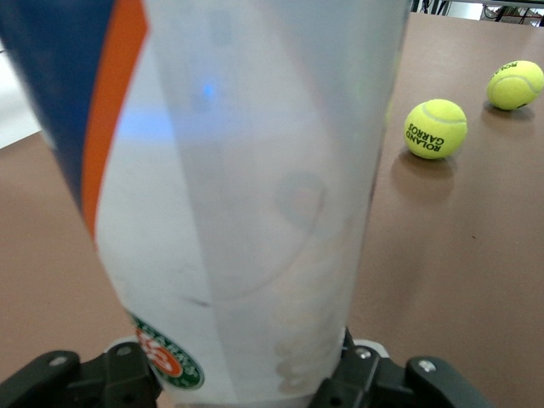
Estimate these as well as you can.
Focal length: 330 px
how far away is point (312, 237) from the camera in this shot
About 6.3 centimeters.
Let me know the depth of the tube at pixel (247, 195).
I'd estimate 5.4 centimeters.
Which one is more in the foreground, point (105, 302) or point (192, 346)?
Going with point (192, 346).
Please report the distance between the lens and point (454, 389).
Its depth is about 9.4 centimeters.
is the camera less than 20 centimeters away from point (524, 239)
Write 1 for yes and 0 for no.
0
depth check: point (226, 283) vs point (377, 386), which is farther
Point (377, 386) is the farther one.
